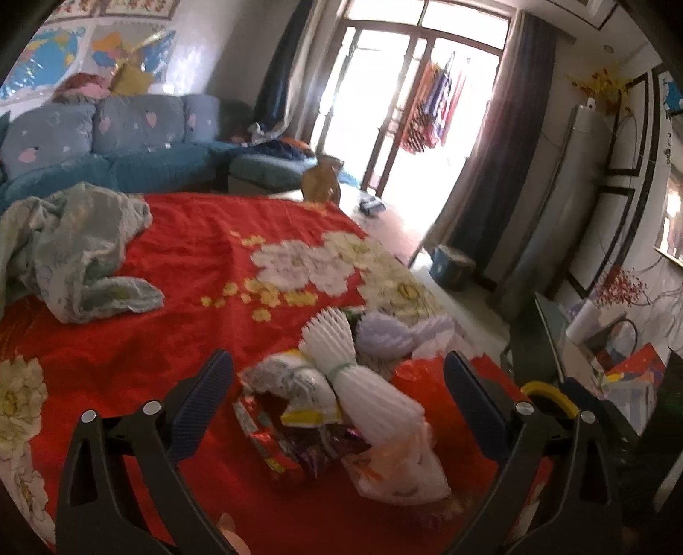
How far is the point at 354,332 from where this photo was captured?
28.4cm

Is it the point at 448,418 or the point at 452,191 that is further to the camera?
the point at 452,191

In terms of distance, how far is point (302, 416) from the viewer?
0.513ft

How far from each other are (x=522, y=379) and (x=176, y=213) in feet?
4.297

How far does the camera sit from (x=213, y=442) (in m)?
0.151

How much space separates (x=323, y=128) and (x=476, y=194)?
166.8 cm

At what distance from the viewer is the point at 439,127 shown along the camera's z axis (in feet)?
7.541

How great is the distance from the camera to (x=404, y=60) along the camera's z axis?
1736mm

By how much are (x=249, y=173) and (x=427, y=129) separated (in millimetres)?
1930

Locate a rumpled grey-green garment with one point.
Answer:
(68, 252)

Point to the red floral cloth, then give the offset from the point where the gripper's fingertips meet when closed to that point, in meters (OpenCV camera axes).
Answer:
(205, 265), offset (-0.187, -0.056, 0.200)

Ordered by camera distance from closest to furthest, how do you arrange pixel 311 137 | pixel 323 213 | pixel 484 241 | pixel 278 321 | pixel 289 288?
pixel 278 321
pixel 289 288
pixel 323 213
pixel 484 241
pixel 311 137

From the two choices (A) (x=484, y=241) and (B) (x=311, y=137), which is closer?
(A) (x=484, y=241)

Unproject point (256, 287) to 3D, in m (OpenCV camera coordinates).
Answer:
(-0.107, 0.009, 0.326)

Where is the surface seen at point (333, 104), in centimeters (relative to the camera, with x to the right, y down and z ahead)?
(-6.8, -181.1, 226.1)

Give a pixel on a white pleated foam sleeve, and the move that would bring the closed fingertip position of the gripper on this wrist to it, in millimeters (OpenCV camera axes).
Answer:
(363, 384), offset (16, 35, 36)

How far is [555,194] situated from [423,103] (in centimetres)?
168.2

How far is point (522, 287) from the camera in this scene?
1.561m

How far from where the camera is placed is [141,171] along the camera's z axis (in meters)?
1.220

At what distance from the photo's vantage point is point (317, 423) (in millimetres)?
153
